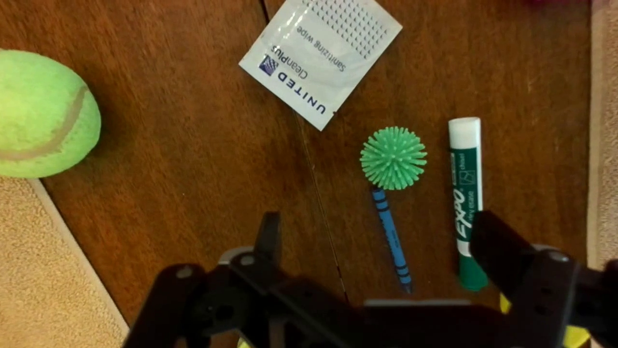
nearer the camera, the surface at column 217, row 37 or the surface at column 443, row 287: surface at column 217, row 37
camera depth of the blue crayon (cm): 23.7
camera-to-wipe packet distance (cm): 21.5
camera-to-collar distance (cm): Not in this picture
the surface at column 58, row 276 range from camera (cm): 23.7
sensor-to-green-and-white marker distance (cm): 22.9
